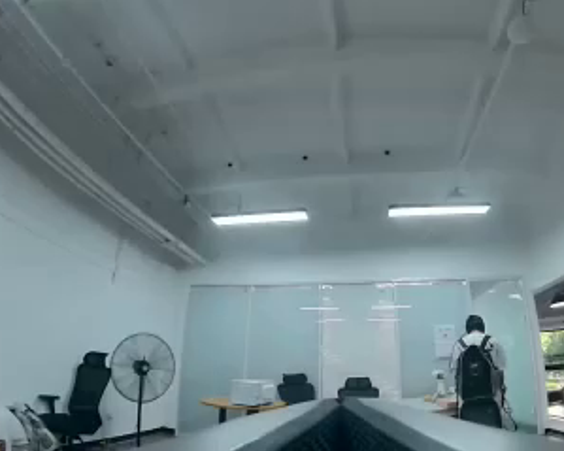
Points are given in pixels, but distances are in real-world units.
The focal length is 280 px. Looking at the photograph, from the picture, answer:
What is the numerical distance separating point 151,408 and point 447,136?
5691 mm

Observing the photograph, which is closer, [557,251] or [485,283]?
[557,251]

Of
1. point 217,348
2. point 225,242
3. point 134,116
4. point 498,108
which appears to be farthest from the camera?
point 225,242

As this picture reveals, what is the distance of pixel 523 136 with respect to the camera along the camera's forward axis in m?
2.923

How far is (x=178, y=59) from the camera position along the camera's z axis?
2.876 m

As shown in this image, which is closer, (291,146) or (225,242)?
(291,146)

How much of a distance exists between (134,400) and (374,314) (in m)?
3.377

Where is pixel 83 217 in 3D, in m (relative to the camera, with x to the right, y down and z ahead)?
(-2.422, -0.146, 3.283)

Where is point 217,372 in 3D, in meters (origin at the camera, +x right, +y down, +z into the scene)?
(-1.052, 2.204, 4.033)

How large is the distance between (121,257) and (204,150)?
1859 mm

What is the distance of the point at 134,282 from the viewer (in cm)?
395.2

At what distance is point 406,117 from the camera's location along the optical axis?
3.185 metres

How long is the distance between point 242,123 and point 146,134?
4.551 feet

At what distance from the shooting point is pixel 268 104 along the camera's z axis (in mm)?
3338

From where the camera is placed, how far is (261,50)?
2748 mm

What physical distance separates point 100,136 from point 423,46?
3.815 m

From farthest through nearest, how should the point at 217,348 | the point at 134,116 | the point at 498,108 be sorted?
the point at 217,348 → the point at 134,116 → the point at 498,108

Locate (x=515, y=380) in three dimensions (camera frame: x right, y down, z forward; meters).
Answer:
(3.366, 2.233, 2.873)

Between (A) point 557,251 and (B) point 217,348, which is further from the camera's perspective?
(B) point 217,348

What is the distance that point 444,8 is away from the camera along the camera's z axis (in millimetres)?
2037

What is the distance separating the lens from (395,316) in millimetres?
3794

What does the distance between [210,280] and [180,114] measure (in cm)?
266.0

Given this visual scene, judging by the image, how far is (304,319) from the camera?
411.4 centimetres
